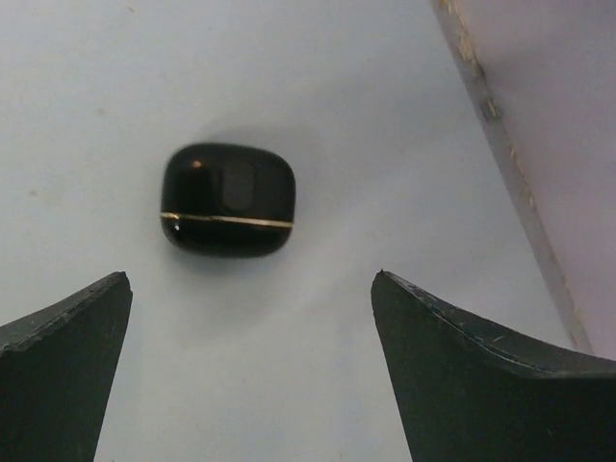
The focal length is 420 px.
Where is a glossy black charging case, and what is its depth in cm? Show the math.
Position in the image: (229, 185)
Endpoints: (163, 194), (293, 206)
Span in pixels = sqrt((293 - 163)^2 + (206 - 194)^2) = 131 px
Actual span: about 5.0 cm
Depth = focal length * actual span / span in pixels = 420 * 5.0 / 131 = 16.0 cm
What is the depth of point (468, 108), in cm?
21.0
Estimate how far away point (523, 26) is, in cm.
18.7
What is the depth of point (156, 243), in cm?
17.0
